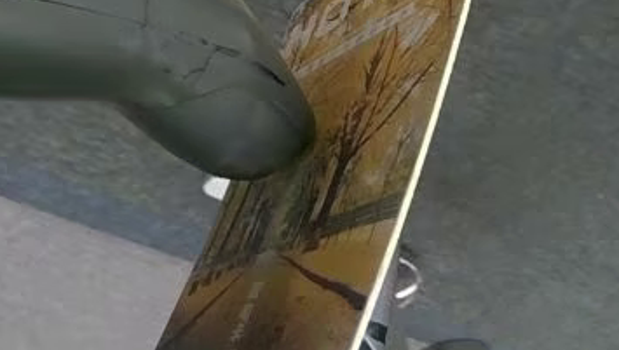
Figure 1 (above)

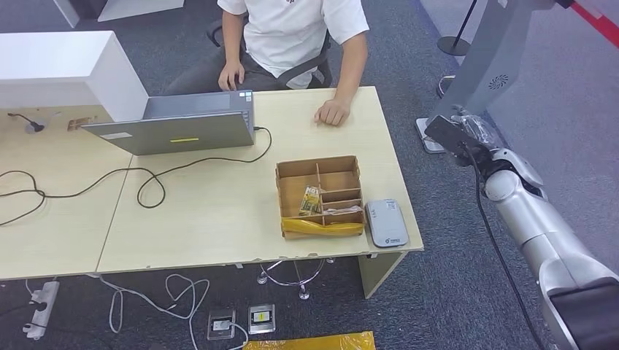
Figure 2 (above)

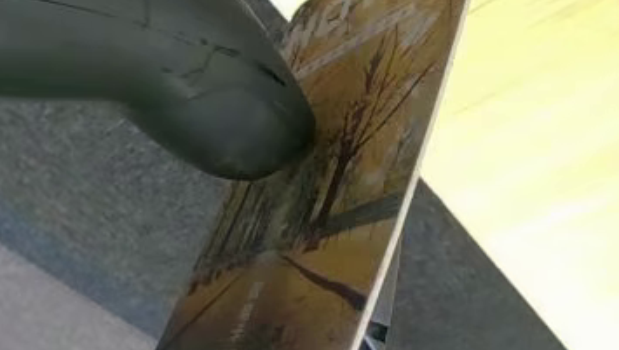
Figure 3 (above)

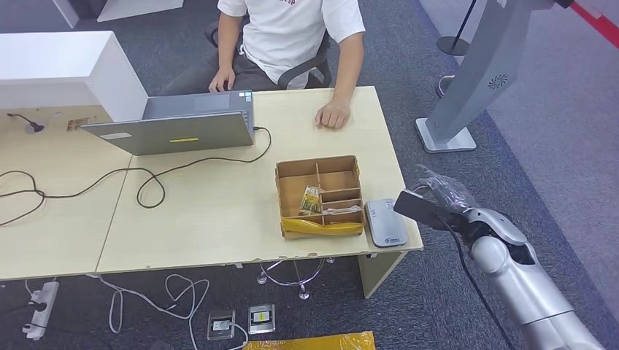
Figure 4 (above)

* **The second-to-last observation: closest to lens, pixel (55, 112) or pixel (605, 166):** pixel (605, 166)
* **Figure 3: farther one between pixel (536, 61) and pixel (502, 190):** pixel (502, 190)
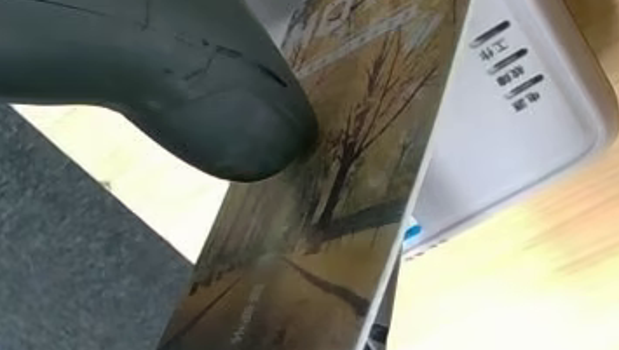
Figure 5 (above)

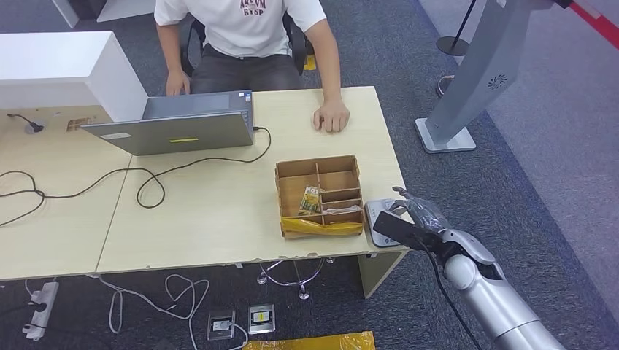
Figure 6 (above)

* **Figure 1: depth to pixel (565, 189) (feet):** 5.8
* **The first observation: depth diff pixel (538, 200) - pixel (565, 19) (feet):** 1.3
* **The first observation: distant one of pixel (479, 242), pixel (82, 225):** pixel (479, 242)
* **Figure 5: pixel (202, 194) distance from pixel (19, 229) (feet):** 3.6
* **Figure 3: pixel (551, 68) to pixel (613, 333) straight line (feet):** 0.6
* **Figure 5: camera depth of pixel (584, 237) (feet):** 0.8
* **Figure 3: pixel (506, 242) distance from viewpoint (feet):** 1.1
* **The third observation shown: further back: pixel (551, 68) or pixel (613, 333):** pixel (613, 333)
